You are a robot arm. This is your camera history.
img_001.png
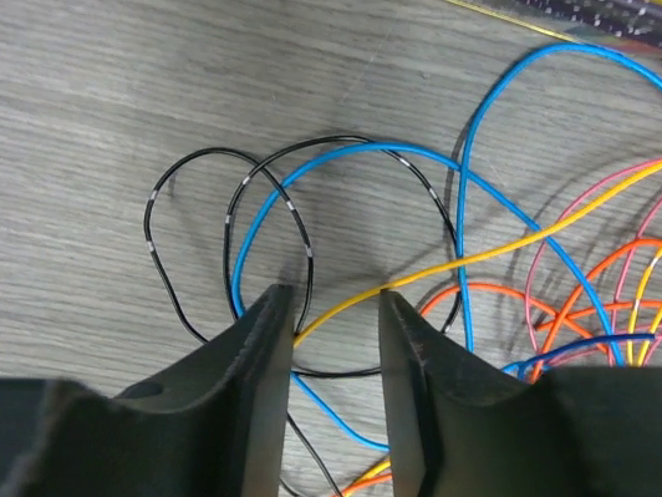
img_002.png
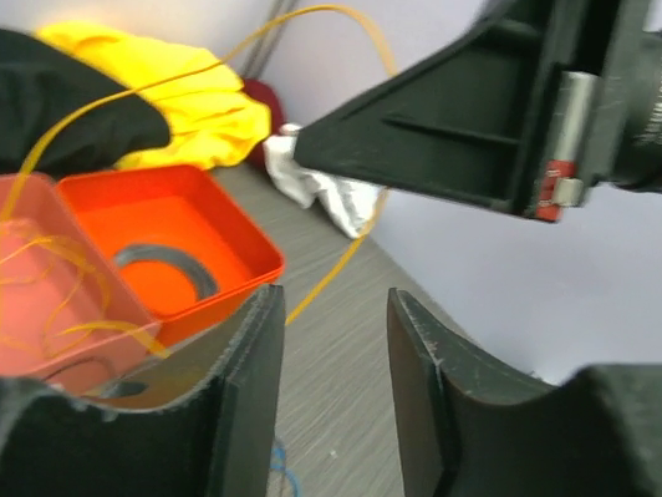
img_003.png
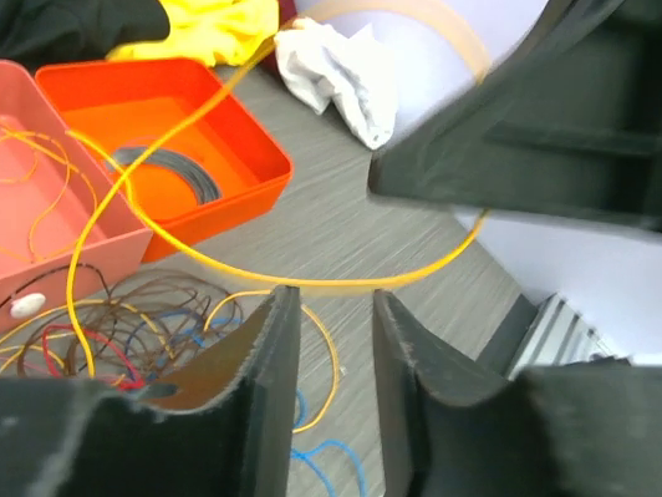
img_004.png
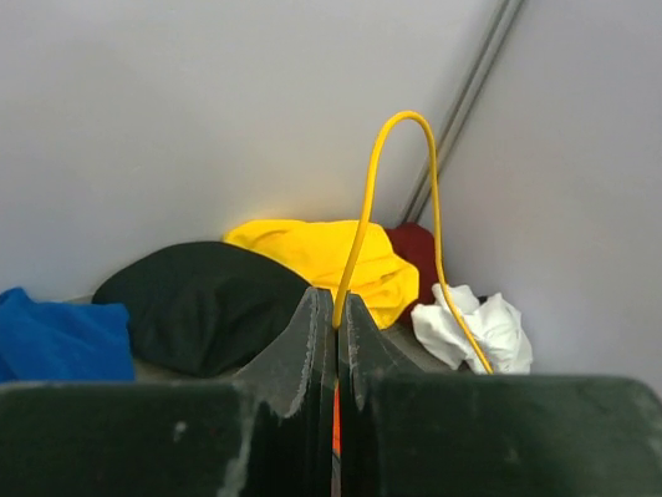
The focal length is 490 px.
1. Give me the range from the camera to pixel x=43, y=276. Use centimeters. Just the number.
64.0
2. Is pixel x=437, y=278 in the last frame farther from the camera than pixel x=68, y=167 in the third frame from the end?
yes
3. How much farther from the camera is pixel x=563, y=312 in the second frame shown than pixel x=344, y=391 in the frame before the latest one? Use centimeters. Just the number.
26.9
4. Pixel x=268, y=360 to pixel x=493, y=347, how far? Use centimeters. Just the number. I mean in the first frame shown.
9.4
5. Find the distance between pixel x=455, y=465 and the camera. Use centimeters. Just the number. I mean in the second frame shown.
6.5
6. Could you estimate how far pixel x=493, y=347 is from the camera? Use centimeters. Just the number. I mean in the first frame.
16.2
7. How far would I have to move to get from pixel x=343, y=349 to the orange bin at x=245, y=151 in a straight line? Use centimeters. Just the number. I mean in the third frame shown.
24.3
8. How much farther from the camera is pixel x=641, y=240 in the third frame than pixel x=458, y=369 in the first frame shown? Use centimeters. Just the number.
54.5
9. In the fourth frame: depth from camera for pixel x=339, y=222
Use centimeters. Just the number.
81.1
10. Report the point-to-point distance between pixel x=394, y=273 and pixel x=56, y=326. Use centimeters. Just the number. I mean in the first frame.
10.7
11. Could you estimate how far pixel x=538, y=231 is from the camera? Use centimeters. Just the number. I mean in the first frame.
14.5
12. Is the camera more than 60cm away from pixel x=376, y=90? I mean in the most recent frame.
yes
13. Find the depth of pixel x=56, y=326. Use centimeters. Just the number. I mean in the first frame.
15.5
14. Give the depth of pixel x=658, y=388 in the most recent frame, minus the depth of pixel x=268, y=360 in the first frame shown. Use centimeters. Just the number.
54.1
